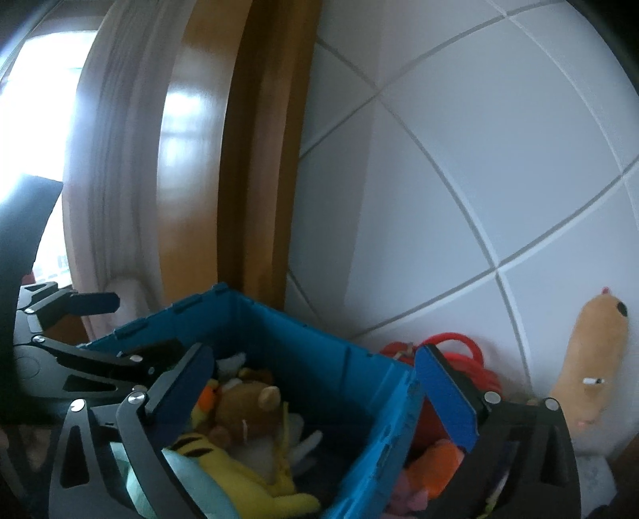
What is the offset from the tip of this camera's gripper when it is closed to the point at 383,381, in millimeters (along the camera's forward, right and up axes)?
(209, 103, -127)

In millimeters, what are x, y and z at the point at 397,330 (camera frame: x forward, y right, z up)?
(503, 180, -124)

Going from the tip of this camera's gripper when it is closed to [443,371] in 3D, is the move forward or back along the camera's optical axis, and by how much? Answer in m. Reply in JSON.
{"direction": "back", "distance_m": 0.045}

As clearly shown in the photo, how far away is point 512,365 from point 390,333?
30.7 cm

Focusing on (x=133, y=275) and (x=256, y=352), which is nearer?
(x=256, y=352)

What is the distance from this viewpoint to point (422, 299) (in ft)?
1.507

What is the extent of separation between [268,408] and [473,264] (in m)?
0.432

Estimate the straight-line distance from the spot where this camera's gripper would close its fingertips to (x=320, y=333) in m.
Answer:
0.264

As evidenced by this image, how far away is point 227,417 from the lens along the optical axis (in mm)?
310

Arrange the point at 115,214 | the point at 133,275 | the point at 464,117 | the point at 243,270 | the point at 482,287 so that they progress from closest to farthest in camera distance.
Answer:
the point at 464,117
the point at 482,287
the point at 243,270
the point at 115,214
the point at 133,275

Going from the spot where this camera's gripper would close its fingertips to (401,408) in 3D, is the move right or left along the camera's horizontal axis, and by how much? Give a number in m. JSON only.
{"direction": "right", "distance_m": 0.101}

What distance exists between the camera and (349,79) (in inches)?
15.38

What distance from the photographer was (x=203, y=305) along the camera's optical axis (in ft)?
1.354

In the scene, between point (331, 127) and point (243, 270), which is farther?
point (243, 270)

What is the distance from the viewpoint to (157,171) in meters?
0.532

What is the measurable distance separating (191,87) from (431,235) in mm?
631

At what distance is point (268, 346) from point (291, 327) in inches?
2.90

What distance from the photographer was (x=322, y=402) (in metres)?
0.403

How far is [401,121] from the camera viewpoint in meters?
0.380

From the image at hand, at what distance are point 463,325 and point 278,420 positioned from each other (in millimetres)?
395

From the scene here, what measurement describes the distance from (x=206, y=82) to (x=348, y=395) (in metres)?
0.692

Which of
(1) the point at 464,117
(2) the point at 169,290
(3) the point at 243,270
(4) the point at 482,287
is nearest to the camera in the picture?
(1) the point at 464,117

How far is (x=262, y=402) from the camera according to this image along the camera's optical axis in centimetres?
31.9

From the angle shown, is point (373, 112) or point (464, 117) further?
point (373, 112)

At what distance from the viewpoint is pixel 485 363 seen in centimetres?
41.7

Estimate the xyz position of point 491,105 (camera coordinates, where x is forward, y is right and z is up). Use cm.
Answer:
(28.2, 32.3, 30.8)

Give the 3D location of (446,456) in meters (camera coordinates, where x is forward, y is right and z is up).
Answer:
(0.289, 0.225, -0.314)
